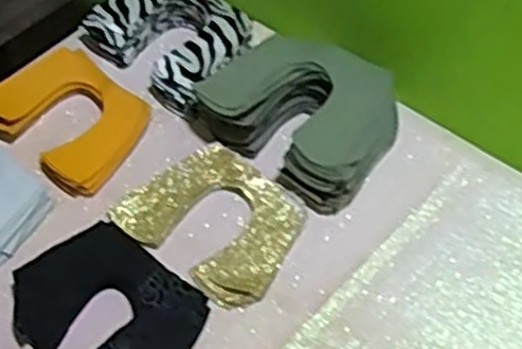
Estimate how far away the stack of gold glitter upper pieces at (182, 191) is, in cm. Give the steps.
Opposite edges: (131, 190), (264, 296)
Physical size ≈ 15.9 cm
Apparent size = √((264 − 131)² + (296 − 190)²) = 170 px
Focal length ≈ 780 px
Distance from the camera = focal length × physical size / apparent size = 780 × 15.9 / 170 = 73.0 cm
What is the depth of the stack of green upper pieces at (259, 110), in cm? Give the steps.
Opposite edges: (198, 84), (358, 191)
Physical size ≈ 18.7 cm
Apparent size = √((358 − 198)² + (191 − 84)²) = 192 px
Distance from the camera = focal length × physical size / apparent size = 780 × 18.7 / 192 = 76.0 cm
